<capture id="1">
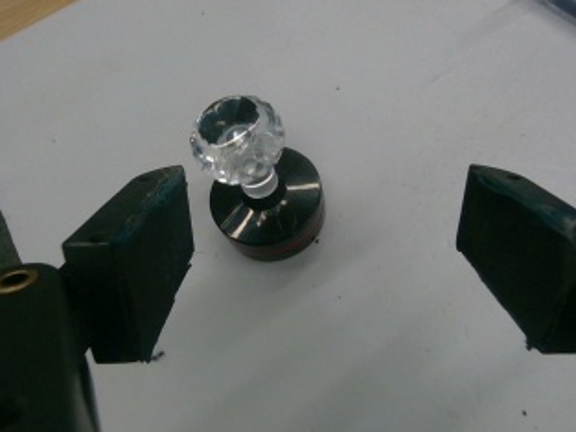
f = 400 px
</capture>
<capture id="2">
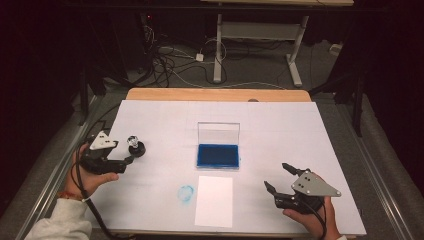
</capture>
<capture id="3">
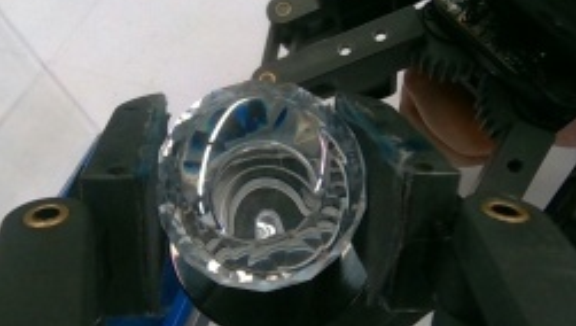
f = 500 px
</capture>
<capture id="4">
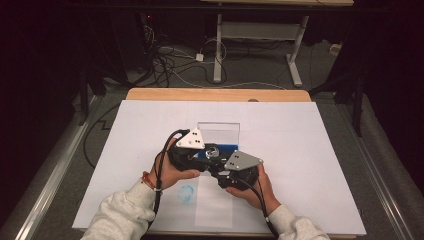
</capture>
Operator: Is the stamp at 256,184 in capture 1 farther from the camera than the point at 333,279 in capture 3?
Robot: yes
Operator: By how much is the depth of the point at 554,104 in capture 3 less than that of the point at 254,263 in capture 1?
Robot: 64 mm
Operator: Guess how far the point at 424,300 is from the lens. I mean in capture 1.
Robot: 174 mm
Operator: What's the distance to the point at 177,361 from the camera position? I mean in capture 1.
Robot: 180 mm
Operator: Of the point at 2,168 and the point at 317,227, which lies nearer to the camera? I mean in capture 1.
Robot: the point at 317,227
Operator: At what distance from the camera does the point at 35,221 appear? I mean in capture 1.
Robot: 228 mm
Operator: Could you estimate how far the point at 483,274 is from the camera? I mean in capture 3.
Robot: 73 mm
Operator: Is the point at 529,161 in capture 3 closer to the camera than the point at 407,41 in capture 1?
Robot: yes
